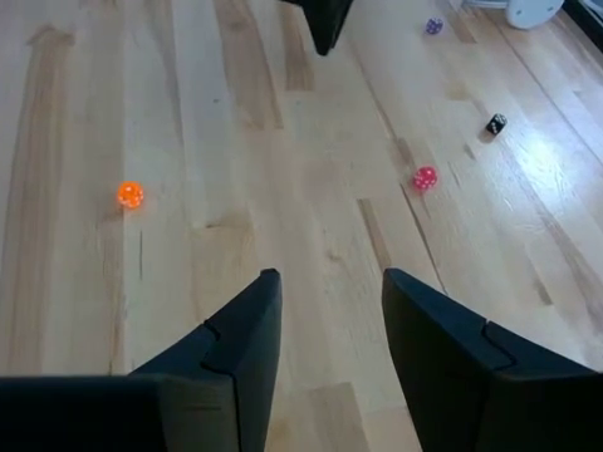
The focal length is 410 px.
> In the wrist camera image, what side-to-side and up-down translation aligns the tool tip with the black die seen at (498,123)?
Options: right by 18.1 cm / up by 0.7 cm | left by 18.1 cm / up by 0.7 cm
right by 18.1 cm / up by 0.7 cm
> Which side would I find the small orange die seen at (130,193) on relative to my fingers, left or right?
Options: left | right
left
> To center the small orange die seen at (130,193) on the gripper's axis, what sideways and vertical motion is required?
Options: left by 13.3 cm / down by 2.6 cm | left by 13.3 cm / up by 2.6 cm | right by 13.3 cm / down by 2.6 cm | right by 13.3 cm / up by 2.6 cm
left by 13.3 cm / down by 2.6 cm
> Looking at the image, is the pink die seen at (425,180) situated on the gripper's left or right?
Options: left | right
right
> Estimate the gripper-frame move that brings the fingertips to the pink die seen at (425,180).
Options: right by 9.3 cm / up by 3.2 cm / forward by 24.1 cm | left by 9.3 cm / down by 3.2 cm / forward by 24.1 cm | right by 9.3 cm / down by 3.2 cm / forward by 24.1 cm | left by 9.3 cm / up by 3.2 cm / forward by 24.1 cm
right by 9.3 cm / down by 3.2 cm / forward by 24.1 cm
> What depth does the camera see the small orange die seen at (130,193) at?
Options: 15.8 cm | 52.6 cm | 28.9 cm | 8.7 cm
28.9 cm
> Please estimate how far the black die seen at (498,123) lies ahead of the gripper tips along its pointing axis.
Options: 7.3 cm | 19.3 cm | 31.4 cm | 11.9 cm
31.4 cm
